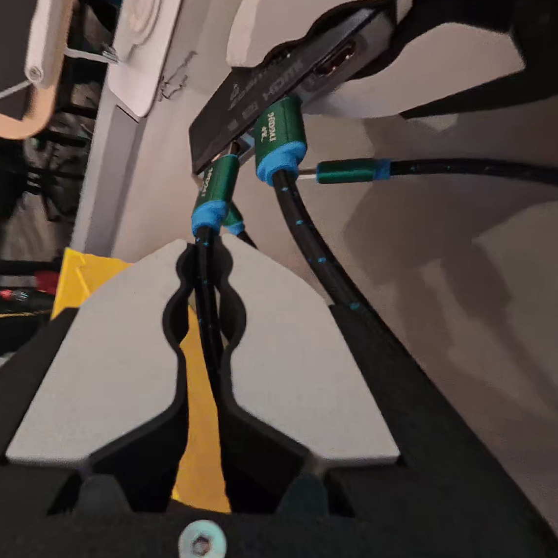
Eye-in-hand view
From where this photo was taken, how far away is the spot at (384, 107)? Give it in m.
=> Estimated at 0.153 meters.
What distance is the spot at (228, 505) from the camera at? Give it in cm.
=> Looks like 22.1 centimeters.
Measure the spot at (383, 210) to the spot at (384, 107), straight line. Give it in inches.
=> Close to 3.5 inches.
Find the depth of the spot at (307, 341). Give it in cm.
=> The camera is 8.8 centimeters from the spot at (307, 341).
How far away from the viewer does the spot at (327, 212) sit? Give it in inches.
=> The spot at (327, 212) sits about 10.4 inches away.
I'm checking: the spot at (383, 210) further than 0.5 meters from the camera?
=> no
